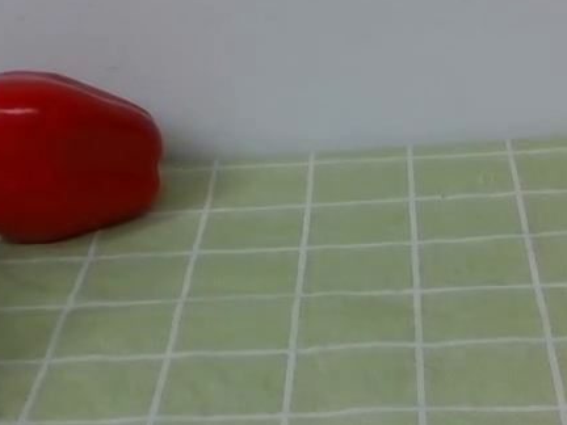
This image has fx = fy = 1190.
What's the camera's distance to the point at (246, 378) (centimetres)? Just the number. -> 39.3
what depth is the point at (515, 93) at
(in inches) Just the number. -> 21.8
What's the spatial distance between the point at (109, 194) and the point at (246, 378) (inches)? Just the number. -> 5.6
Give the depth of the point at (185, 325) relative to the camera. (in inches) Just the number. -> 16.8
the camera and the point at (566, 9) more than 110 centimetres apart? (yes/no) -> No.
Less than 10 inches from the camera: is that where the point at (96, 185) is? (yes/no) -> No.
